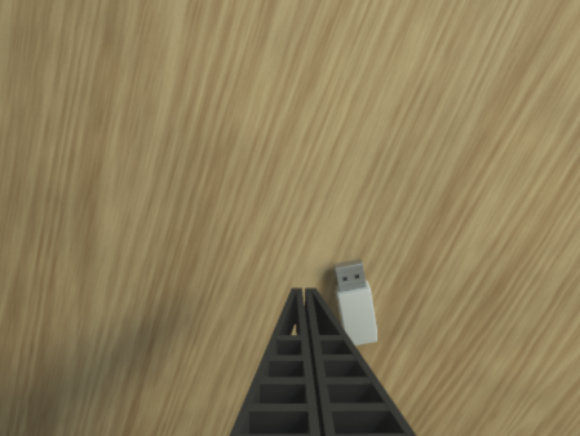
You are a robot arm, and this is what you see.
Guess how far the USB stick at x=355, y=302 is from the lens. -> 0.182m
Where along the depth axis is the point at x=52, y=163, counting from the camera? -> 0.158m
Depth estimate for the point at x=430, y=322, please. -> 0.199m
Work out how far the point at x=297, y=101 is from the camera's viewpoint. -> 0.154m
From the camera, how far is the point at x=132, y=430? -> 0.216m
For this image, determine the depth of the point at x=71, y=75. -> 0.145m
